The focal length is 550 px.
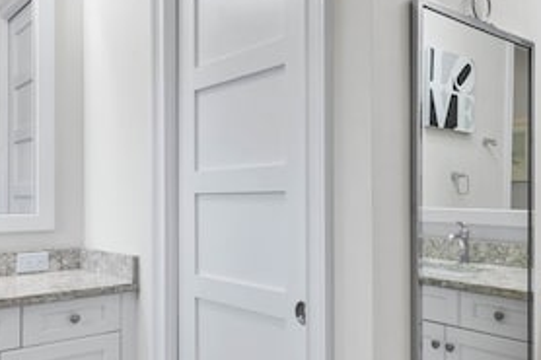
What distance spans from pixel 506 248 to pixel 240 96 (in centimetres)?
94

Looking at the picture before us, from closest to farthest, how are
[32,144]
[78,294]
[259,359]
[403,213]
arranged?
[403,213] → [259,359] → [78,294] → [32,144]

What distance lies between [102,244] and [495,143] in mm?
1659

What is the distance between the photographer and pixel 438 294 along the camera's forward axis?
1399 millimetres

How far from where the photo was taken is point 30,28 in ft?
8.21

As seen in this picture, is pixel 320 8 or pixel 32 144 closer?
pixel 320 8

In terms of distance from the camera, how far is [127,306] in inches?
86.5

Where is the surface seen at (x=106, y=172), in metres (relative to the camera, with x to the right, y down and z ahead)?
(-0.68, -0.03, 2.41)

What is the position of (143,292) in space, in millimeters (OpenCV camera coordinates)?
(-476, 433, 2151)

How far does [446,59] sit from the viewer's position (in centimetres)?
143

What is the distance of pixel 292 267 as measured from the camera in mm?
1504

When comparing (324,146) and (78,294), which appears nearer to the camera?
(324,146)

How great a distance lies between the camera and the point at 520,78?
5.49ft

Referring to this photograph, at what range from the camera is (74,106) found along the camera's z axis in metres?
2.60

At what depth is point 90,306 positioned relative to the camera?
6.98 ft

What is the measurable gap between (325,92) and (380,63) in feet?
0.51

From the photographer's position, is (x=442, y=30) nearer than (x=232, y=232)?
Yes

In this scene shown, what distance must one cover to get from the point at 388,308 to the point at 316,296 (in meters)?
0.20

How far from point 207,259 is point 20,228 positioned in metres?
0.99

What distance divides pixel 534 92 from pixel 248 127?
0.92 m

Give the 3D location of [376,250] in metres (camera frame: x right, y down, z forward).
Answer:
(0.25, 0.16, 1.27)

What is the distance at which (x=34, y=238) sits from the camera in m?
2.49

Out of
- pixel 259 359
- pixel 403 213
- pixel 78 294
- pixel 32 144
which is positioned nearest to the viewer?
pixel 403 213
